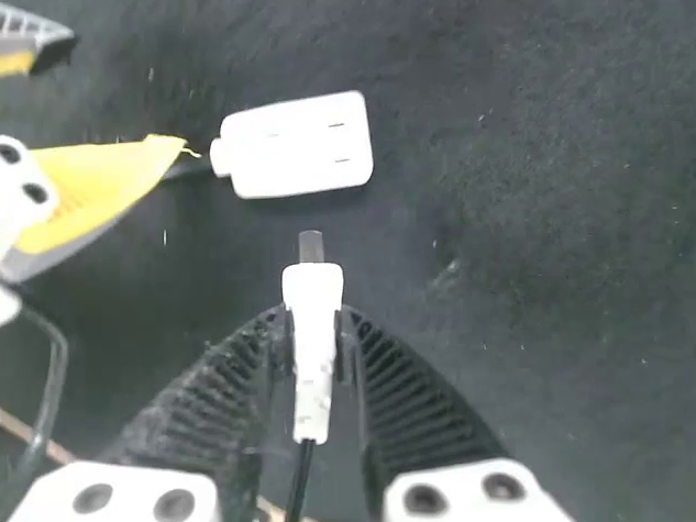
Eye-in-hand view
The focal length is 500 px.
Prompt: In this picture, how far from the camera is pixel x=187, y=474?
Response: 3.1 inches.

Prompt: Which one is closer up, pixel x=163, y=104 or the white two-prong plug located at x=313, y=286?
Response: The white two-prong plug located at x=313, y=286.

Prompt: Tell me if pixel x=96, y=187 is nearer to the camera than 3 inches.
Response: No.

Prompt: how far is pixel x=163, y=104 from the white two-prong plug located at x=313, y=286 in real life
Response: 3.9 inches.

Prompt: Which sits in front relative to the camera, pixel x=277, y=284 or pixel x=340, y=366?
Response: Pixel x=340, y=366.

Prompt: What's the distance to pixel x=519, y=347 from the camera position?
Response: 8.4 inches.

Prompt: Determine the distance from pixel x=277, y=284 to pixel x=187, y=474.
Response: 5.1 inches.

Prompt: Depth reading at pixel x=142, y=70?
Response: 6.9 inches.

